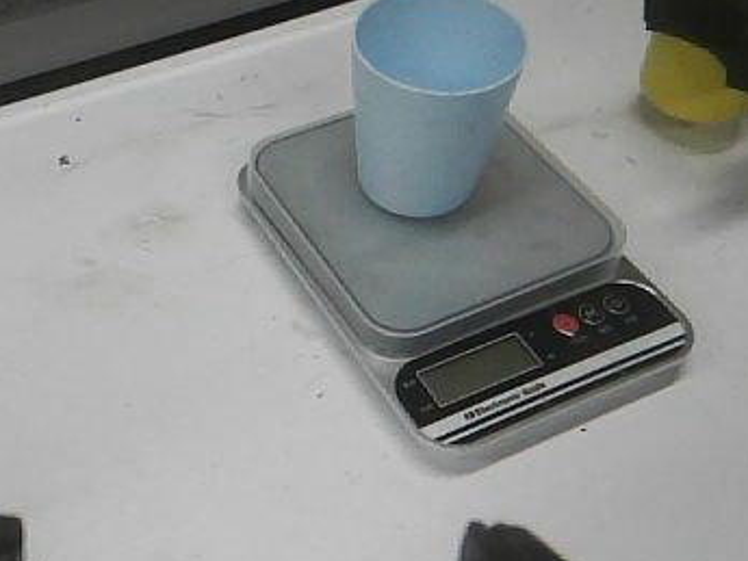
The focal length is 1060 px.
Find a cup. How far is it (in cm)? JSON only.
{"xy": [439, 50], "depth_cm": 48.9}
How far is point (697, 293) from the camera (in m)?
0.527
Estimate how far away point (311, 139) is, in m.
0.537
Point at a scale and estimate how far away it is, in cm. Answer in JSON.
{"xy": [501, 317], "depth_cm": 48.1}
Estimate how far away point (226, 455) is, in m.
0.461
